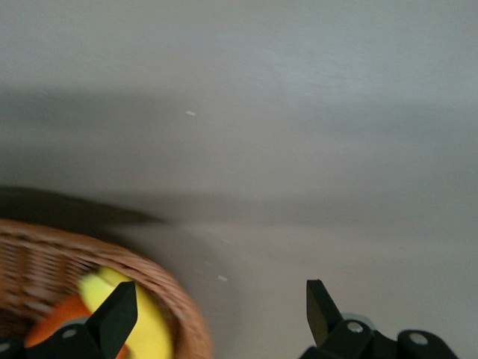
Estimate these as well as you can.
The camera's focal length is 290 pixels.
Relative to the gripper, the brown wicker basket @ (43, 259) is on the left.
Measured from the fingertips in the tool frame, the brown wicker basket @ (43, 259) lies 17.4 cm to the left, 2.7 cm down and 10.5 cm forward.
